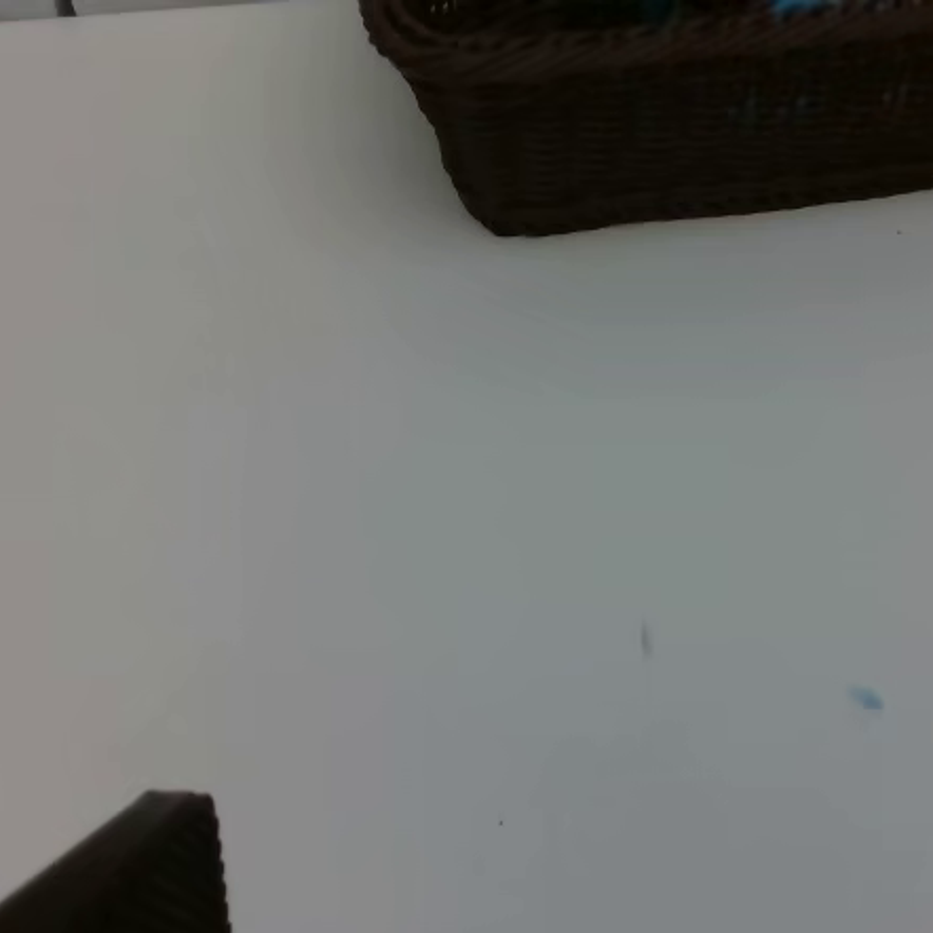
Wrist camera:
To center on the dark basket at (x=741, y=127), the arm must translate right.
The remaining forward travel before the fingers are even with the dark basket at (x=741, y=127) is 43.1 centimeters.
